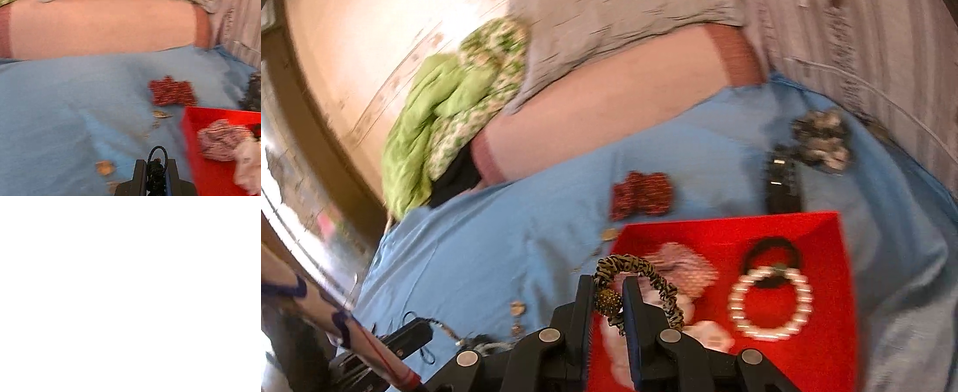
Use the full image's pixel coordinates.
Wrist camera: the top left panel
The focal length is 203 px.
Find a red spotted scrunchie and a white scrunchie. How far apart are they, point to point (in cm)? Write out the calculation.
Red spotted scrunchie: at (172, 92), depth ~ 38.0 cm
White scrunchie: at (259, 173), depth ~ 23.6 cm
Gap across the image ~ 16.0 cm
Depth gap = 38.0 - 23.6 = 14.4 cm
Straight-line distance = sqrt(gap across the image**2 + depth gap**2) = sqrt(16.0**2 + 14.4**2) = 21.5 cm
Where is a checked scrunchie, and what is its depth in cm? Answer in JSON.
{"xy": [220, 140], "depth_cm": 29.8}
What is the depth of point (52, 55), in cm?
51.7
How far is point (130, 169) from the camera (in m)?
0.256
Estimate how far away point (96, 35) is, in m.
0.553
